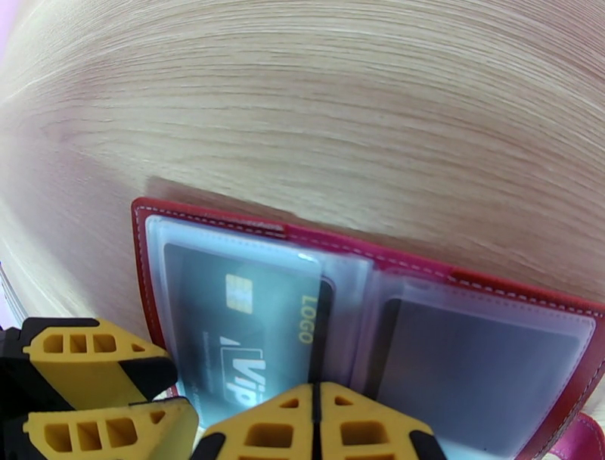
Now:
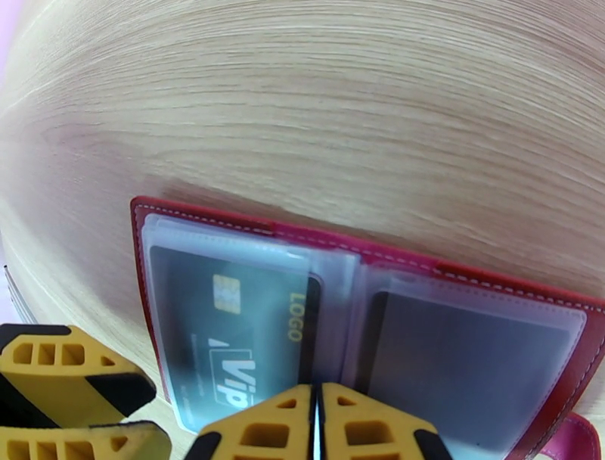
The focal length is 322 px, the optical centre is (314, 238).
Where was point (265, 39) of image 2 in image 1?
[317, 41]
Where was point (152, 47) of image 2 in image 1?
[176, 38]
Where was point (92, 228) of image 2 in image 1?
[99, 234]
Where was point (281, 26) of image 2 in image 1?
[337, 28]
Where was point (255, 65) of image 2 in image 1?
[306, 69]
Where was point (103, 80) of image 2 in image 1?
[114, 73]
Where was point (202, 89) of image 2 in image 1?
[239, 90]
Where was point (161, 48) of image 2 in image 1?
[187, 41]
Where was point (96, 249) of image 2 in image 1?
[103, 256]
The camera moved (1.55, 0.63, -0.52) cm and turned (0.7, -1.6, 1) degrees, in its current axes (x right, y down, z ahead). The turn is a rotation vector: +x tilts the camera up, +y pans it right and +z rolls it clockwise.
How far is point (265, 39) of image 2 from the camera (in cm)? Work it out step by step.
Match in image 1: (317, 41)
Lens distortion: too large to triangulate
Estimated depth ≈ 7.5 cm
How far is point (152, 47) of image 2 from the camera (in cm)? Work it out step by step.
Match in image 1: (176, 38)
Lens distortion: too large to triangulate
Estimated depth ≈ 9.1 cm
